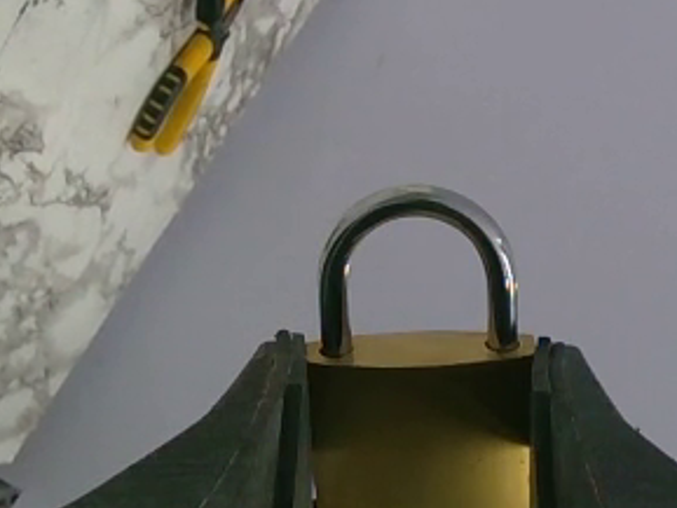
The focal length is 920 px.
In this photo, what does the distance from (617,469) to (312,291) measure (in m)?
0.736

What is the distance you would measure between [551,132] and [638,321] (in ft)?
0.637

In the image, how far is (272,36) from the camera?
0.774 metres

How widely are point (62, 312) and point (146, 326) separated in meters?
0.139

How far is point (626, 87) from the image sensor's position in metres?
0.850

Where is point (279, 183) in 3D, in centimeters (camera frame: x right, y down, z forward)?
(-5.0, -6.3, 83.7)

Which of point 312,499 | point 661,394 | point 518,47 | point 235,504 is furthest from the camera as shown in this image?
point 518,47

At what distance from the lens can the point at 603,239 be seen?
2.713ft

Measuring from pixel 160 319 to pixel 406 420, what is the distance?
2.298ft

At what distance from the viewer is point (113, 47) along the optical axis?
0.516m

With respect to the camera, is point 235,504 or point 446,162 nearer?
point 235,504

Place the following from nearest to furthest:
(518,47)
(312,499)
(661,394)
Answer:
(312,499) → (661,394) → (518,47)

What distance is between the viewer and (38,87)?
467 millimetres

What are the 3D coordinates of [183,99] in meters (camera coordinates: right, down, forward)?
(-0.100, -0.103, 0.629)

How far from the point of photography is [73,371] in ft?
2.666

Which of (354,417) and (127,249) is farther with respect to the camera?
(127,249)

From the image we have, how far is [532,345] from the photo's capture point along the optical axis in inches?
5.68

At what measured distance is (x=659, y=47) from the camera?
0.856 m

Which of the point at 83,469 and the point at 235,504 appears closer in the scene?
the point at 235,504

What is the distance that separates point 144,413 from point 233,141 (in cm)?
24.8

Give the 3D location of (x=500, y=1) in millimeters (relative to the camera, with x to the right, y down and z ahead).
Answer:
(155, -243, 866)

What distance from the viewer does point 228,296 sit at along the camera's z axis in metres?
0.822

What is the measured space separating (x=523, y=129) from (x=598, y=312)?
184 millimetres
